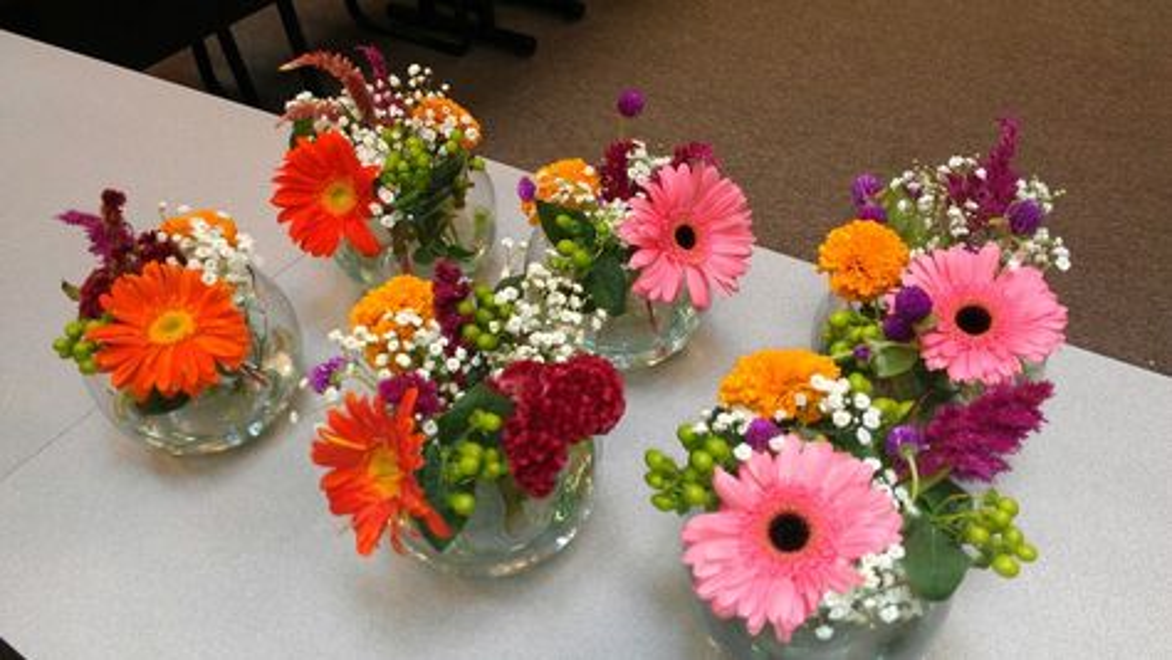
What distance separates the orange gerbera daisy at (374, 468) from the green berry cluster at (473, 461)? 5.1 centimeters
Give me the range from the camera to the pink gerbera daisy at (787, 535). 64.7 centimeters
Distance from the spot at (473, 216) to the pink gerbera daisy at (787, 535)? 38.2 centimeters
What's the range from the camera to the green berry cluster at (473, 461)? 69.1 centimeters
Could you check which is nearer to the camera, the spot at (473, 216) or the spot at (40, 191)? the spot at (473, 216)
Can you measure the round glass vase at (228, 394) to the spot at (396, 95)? 22.2 centimeters
